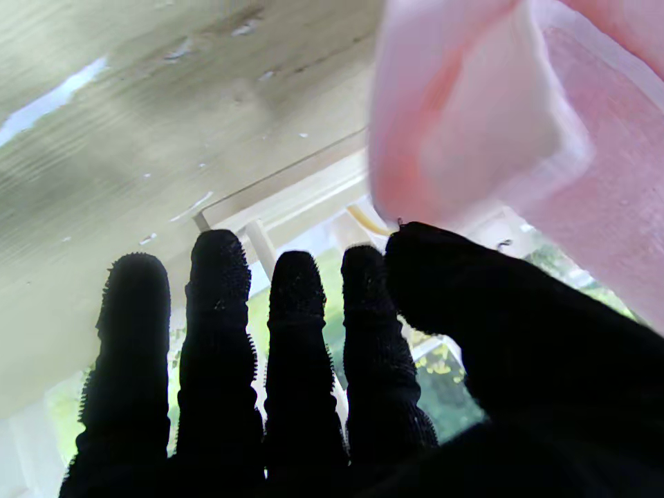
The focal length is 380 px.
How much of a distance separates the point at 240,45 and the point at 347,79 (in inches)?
3.50

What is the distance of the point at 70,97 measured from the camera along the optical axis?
0.455 feet

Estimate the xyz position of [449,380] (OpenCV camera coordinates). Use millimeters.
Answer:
(148, 166, 484)

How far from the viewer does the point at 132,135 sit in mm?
175

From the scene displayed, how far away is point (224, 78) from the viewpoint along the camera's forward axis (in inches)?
6.96

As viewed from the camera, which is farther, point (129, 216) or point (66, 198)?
point (129, 216)

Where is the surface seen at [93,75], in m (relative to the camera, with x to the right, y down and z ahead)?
(-0.089, -0.065, 0.137)

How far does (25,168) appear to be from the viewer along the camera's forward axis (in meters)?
0.156

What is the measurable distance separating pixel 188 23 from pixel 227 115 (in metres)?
0.062

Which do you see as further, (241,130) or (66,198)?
(241,130)

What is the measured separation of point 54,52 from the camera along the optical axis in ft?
0.397

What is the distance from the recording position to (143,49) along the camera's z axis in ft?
0.457

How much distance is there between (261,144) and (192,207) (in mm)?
70

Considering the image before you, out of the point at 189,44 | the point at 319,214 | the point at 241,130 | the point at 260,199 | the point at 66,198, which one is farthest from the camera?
the point at 319,214

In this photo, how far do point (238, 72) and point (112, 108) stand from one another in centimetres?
5.9

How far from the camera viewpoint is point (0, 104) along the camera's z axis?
0.125m

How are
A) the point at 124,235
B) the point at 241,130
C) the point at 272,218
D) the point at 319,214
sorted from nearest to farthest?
the point at 241,130, the point at 124,235, the point at 272,218, the point at 319,214

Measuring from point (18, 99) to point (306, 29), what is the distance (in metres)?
0.122

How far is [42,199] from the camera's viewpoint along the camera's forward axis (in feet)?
0.581

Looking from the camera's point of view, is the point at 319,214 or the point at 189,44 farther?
the point at 319,214

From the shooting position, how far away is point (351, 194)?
468mm

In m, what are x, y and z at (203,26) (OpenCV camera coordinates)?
(-0.050, -0.087, 0.146)

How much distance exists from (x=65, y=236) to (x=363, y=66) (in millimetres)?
205
